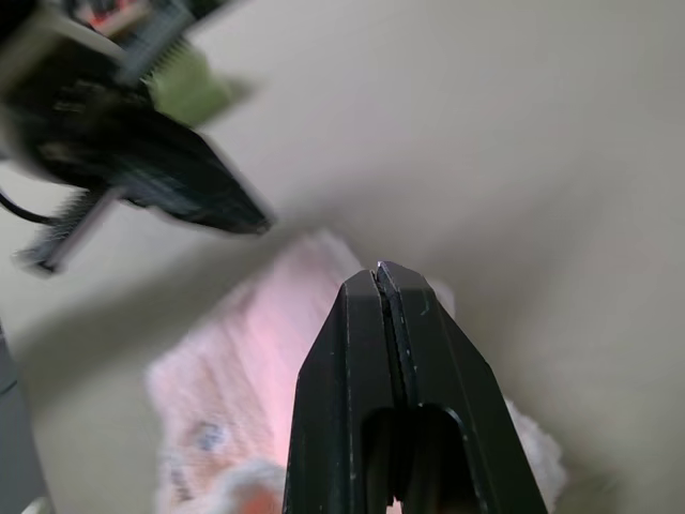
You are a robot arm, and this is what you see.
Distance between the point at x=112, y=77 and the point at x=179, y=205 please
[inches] 2.0 inches
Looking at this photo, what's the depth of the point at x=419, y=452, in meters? 0.061 meters
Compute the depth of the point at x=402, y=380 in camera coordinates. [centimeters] 6.2 centimeters
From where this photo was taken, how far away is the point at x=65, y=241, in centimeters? 16.0 centimeters
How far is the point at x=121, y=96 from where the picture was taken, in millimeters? 145 millimeters
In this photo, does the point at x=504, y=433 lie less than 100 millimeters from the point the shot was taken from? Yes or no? yes
